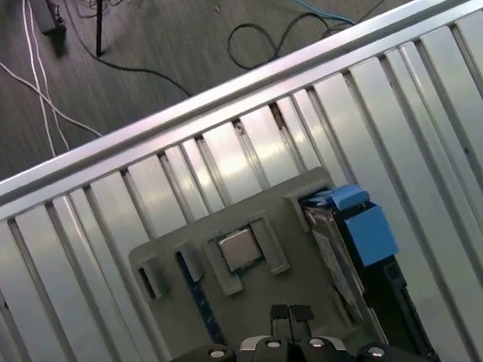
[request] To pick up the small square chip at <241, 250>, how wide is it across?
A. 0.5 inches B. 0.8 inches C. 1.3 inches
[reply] C
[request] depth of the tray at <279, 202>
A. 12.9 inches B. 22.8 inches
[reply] A
